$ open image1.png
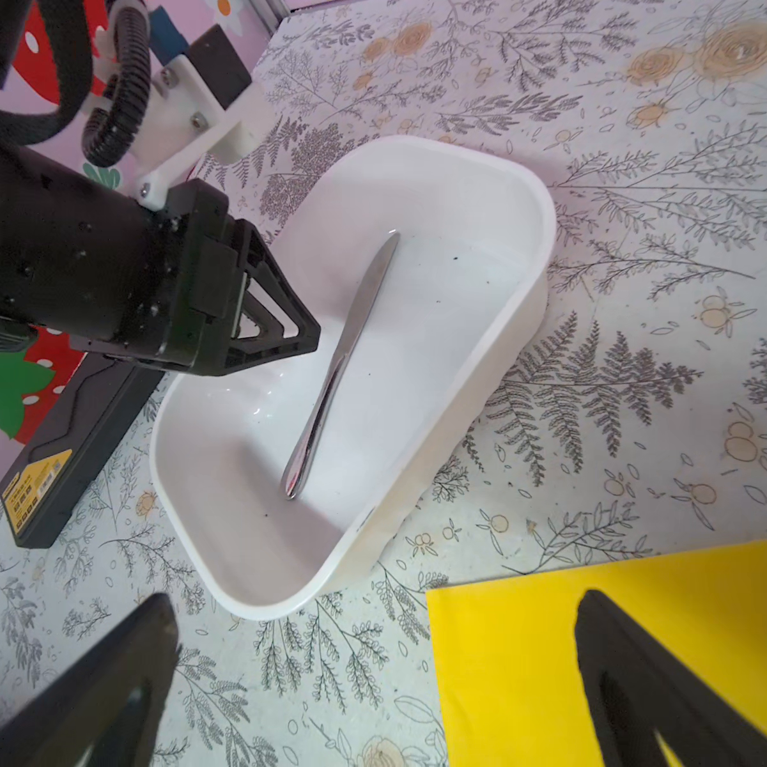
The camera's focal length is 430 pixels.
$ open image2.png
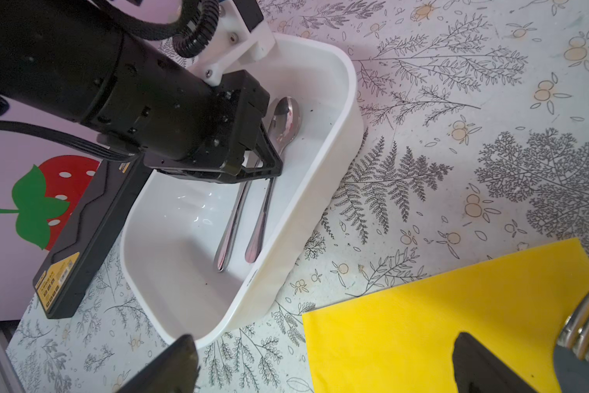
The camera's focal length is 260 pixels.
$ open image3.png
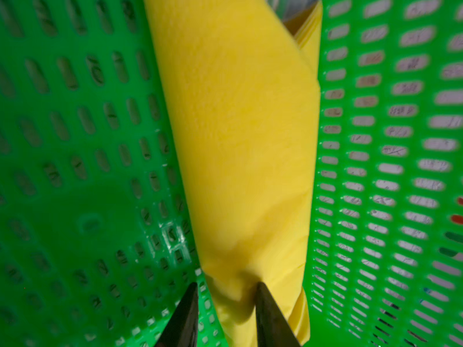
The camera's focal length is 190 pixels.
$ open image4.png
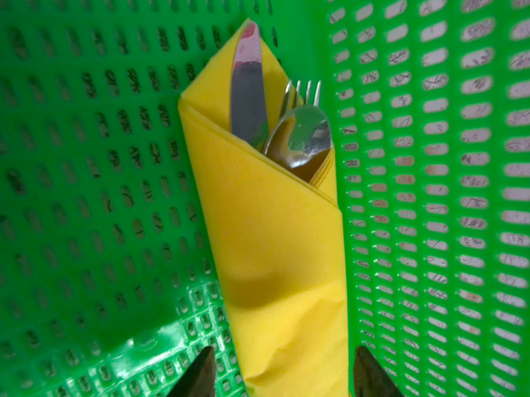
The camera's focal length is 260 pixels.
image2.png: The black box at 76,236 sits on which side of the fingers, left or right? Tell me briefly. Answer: Hmm, left.
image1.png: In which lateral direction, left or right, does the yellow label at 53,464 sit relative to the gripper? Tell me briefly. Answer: Confirmed: left.
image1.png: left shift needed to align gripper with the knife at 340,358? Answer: yep
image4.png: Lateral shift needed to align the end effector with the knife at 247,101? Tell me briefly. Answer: Just about 1.4 cm to the left.
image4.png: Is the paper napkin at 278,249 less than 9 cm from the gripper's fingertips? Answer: yep
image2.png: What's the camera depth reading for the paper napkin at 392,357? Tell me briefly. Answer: Estimated at 18.6 cm.
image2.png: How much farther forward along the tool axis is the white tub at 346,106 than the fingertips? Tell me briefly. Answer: Approximately 13.1 cm.
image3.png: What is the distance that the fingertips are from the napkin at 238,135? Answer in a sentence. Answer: The napkin at 238,135 is 7.1 cm away.
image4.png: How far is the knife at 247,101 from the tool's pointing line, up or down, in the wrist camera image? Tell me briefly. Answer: Should be 7.9 cm up.
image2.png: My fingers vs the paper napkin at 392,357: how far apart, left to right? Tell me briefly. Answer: 5.0 cm to the right or so.
